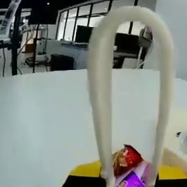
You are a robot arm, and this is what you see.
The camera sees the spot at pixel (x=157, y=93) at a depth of 444 millimeters.
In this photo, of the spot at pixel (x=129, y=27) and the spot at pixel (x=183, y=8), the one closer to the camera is the spot at pixel (x=183, y=8).
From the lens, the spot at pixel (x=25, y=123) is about 220 millimeters away.
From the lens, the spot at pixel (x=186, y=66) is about 2012 millimeters away.
